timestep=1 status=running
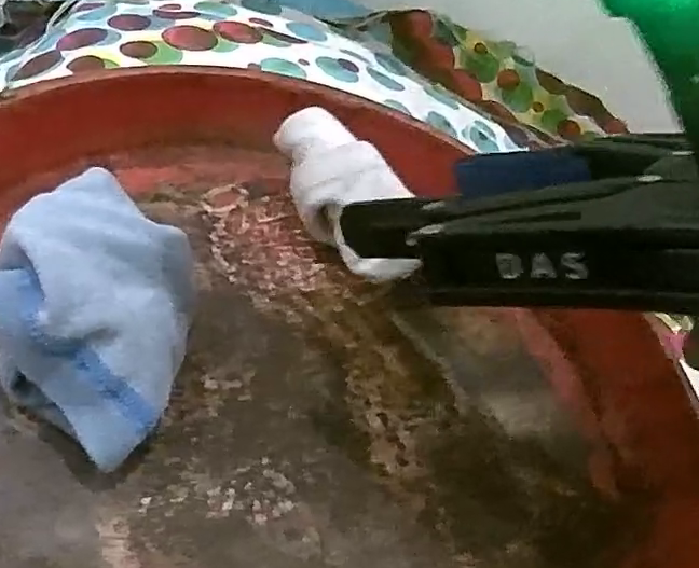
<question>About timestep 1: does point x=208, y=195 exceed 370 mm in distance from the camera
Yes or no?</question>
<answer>no</answer>
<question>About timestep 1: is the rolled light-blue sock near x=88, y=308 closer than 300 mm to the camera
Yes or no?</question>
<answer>yes</answer>
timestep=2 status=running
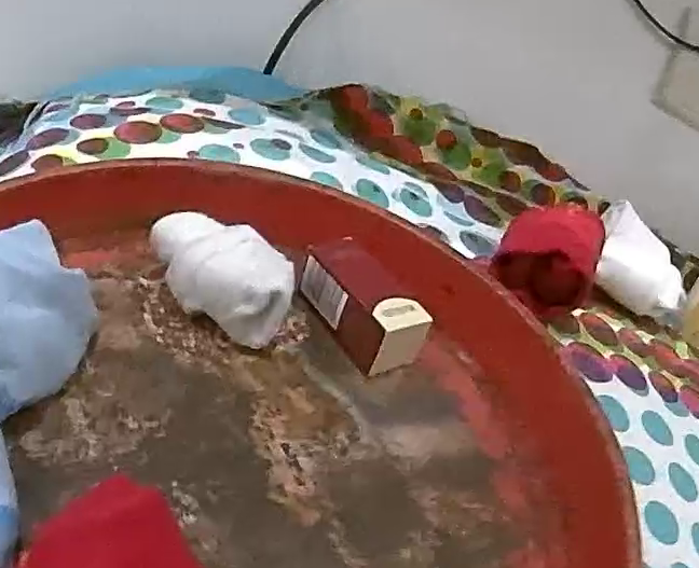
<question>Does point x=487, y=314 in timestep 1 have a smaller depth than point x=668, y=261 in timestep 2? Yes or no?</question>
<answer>yes</answer>
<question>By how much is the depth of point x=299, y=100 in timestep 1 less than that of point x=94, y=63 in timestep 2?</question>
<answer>186 mm</answer>
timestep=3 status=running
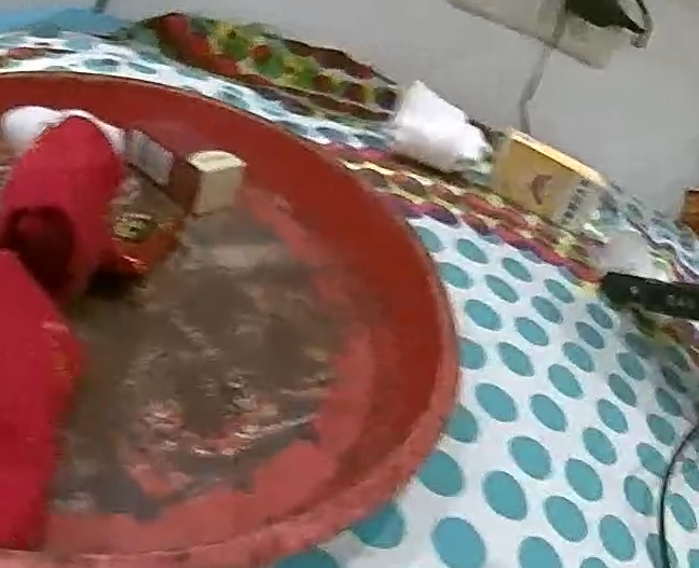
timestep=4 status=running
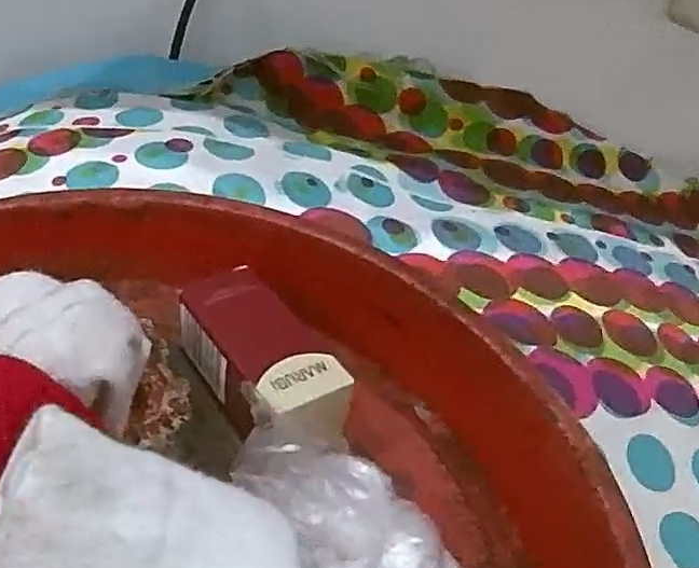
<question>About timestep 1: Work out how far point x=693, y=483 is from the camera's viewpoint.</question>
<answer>~229 mm</answer>
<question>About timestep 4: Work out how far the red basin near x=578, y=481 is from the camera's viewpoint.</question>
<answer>~174 mm</answer>
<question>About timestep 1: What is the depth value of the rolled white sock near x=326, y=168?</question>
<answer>~245 mm</answer>
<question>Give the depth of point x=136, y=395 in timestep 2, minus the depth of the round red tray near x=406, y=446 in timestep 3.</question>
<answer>35 mm</answer>
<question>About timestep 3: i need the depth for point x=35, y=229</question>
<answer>~216 mm</answer>
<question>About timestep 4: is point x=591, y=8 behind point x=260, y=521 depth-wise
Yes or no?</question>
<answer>yes</answer>
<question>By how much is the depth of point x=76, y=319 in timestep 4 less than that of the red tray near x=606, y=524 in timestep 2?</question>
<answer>52 mm</answer>
